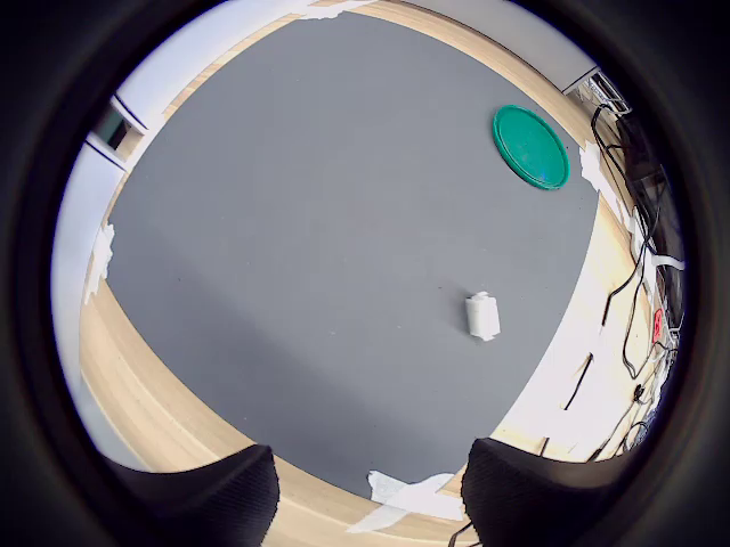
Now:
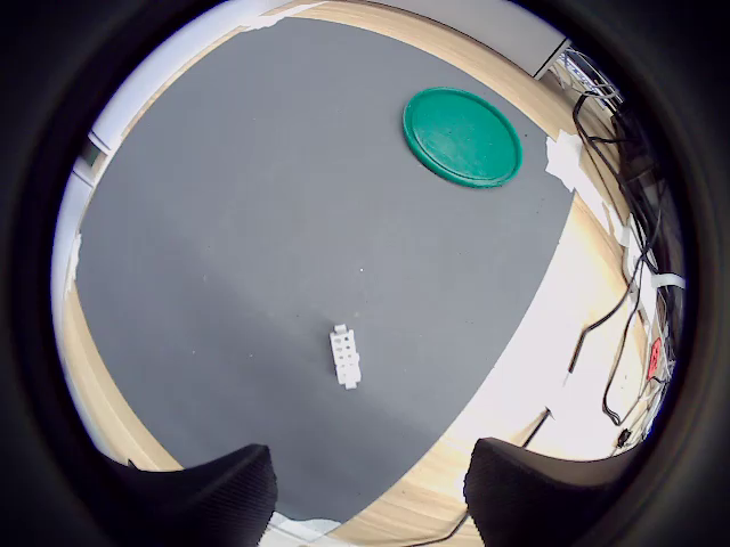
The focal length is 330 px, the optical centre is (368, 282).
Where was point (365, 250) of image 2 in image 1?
[485, 234]
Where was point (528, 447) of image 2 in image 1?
[579, 387]
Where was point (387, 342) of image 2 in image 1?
[502, 304]
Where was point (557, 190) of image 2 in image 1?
[589, 191]
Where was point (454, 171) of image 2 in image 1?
[531, 176]
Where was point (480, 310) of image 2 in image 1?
[553, 279]
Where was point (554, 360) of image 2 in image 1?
[594, 316]
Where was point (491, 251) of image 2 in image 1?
[556, 236]
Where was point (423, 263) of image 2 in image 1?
[520, 245]
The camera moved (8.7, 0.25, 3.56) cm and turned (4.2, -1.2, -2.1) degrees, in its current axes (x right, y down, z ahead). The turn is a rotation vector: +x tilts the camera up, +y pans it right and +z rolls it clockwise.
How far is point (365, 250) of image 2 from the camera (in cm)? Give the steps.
Match in image 1: (485, 234)
Lens distortion: too large to triangulate
Estimated depth ~ 17.4 cm
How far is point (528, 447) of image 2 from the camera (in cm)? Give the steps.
Match in image 1: (579, 387)
Lens distortion: too large to triangulate
Estimated depth ~ 16.6 cm
